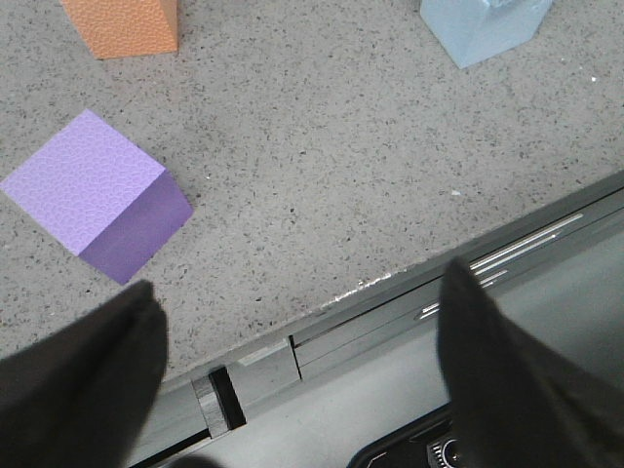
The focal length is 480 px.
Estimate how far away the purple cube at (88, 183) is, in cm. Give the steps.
True size ≈ 8.1 cm
Opposite edges: (45, 144), (159, 247)
Size in pixels = sqrt((159 - 45)^2 + (247 - 144)^2) = 154 px
Depth = focal length * true size / size in pixels = 480 * 8.1 / 154 = 25.2 cm
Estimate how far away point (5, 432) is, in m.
0.058
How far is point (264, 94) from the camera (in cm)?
33.4
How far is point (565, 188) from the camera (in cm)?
30.4
